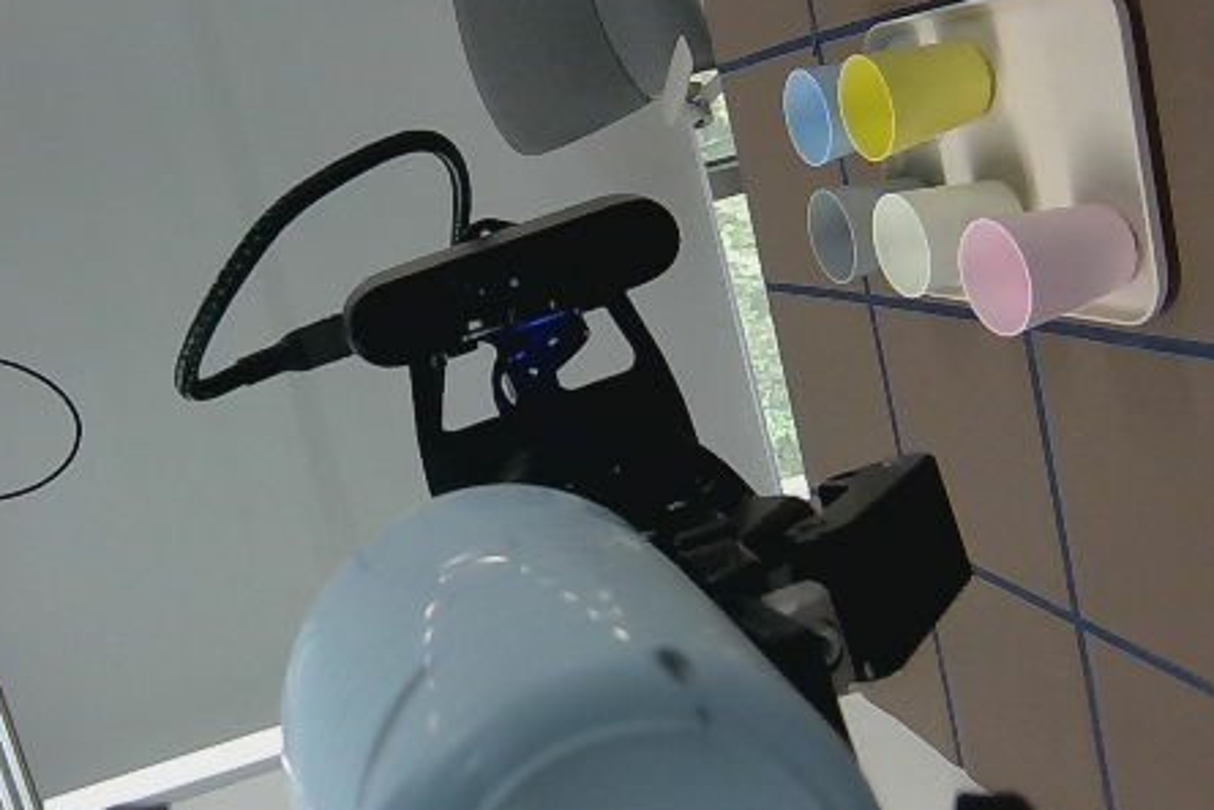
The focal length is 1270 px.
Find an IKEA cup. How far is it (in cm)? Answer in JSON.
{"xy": [1035, 268], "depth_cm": 77.3}
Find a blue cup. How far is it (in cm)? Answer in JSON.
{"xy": [811, 91], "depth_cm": 97.9}
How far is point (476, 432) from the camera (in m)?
0.331
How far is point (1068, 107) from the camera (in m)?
0.815
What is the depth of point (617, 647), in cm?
16.1
